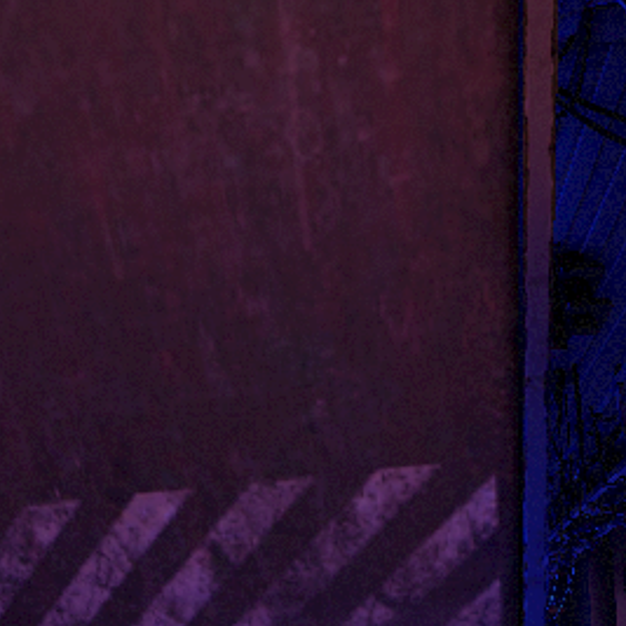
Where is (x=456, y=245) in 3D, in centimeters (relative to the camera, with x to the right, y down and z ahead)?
(39, -17, 224)

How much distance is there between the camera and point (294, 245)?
224 cm

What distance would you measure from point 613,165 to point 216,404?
779 cm

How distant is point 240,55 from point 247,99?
4.3 inches

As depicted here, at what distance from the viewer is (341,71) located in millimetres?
2110

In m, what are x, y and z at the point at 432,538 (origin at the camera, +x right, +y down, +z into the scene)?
(0.40, 0.78, 2.53)

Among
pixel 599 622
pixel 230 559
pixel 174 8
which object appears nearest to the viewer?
pixel 174 8

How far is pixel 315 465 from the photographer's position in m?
2.46

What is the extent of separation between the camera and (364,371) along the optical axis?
2355mm

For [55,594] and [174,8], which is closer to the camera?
[174,8]

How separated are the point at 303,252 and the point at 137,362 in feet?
2.08

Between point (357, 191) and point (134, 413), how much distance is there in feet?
3.26

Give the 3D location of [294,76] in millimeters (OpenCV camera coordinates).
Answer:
(-62, -604, 2113)

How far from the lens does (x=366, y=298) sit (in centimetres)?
229

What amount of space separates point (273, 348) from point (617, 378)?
9335mm

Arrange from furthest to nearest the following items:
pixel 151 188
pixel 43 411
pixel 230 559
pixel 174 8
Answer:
pixel 230 559 → pixel 43 411 → pixel 151 188 → pixel 174 8

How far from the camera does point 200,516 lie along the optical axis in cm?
253

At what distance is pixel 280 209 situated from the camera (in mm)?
2215

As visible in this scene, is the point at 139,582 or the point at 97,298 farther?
the point at 139,582

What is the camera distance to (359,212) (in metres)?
2.21

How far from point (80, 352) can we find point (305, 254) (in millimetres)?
783

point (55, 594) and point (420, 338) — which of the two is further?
point (55, 594)

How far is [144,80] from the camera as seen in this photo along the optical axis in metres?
2.12
